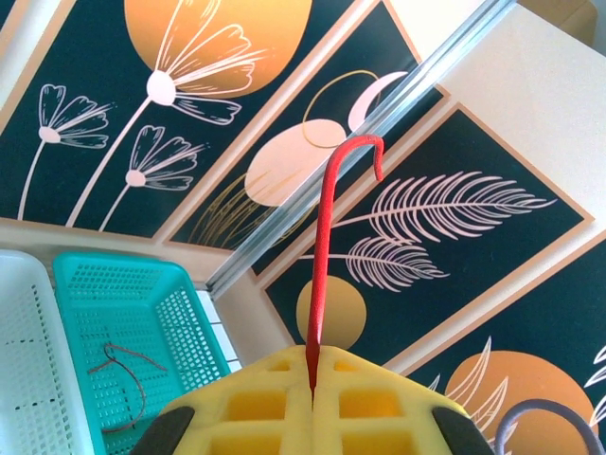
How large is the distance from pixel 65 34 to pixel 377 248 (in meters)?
0.637

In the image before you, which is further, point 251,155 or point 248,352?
point 248,352

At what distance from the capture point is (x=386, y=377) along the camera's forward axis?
2.92 inches

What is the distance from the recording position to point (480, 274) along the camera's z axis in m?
0.692

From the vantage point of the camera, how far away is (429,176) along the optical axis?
768 millimetres

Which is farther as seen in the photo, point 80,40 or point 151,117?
point 151,117

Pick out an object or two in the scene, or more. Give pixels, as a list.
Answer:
- red cable (321, 266)

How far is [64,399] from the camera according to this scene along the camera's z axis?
46.3 cm

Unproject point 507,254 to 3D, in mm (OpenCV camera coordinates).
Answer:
(373, 45, 672)

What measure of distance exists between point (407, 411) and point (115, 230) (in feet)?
2.409

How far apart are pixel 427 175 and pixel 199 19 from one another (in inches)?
20.19

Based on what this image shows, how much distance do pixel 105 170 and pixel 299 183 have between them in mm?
431

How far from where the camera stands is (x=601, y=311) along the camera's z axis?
589mm

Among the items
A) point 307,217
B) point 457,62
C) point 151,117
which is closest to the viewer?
point 151,117

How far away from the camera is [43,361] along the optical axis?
49.4 centimetres

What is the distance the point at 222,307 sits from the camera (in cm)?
102.3

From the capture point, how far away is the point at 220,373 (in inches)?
26.79

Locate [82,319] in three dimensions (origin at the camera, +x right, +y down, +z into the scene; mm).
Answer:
(-386, 159, 657)
